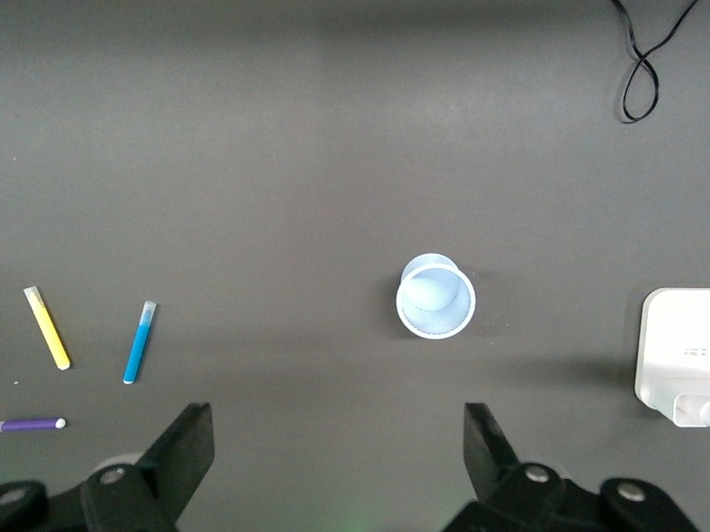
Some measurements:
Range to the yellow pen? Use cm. 63.5 centimetres.
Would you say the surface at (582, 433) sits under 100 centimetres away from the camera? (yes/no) Yes.
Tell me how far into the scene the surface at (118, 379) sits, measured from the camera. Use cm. 64.7 centimetres.
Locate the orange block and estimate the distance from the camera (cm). No orange block visible.
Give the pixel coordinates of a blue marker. (138, 341)
